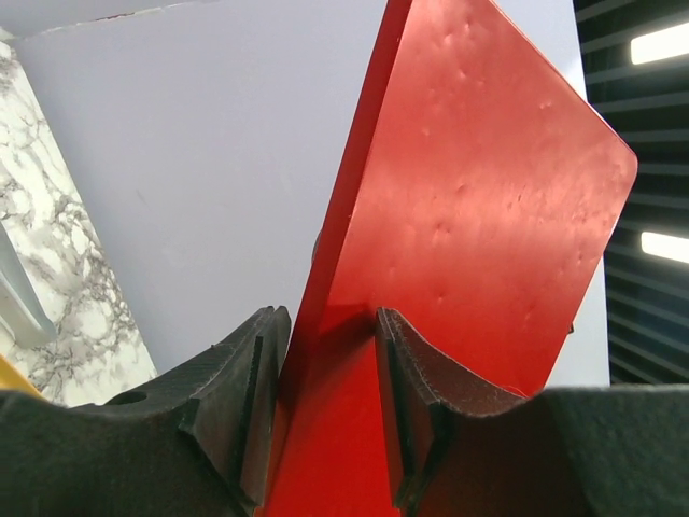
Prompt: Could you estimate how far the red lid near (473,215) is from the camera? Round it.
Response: around 16 centimeters

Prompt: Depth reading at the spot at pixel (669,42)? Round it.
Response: around 170 centimeters

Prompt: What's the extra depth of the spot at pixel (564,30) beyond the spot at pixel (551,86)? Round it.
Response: around 62 centimeters

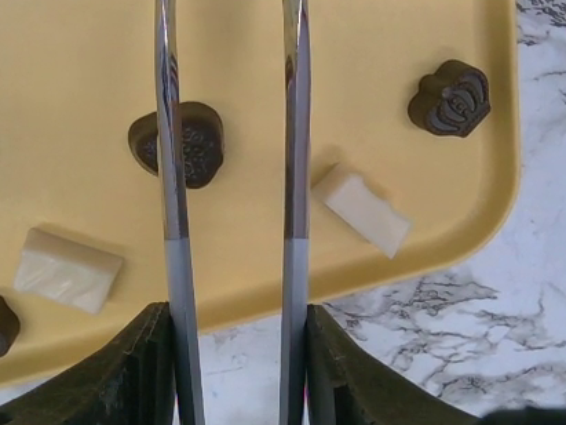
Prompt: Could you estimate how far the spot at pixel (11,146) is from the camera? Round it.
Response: around 19 centimeters

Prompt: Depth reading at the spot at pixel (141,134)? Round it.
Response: around 18 centimeters

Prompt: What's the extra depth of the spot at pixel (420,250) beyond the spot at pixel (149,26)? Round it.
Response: around 4 centimeters

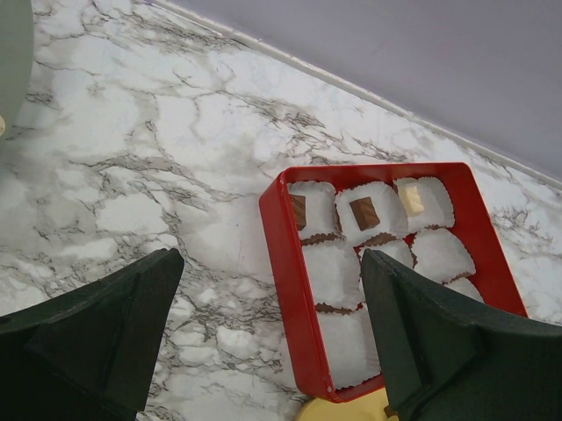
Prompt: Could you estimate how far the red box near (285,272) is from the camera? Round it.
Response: around 31 centimeters

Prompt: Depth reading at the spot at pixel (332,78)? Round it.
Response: around 46 centimeters

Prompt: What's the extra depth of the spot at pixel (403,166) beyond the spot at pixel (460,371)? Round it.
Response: around 31 centimeters

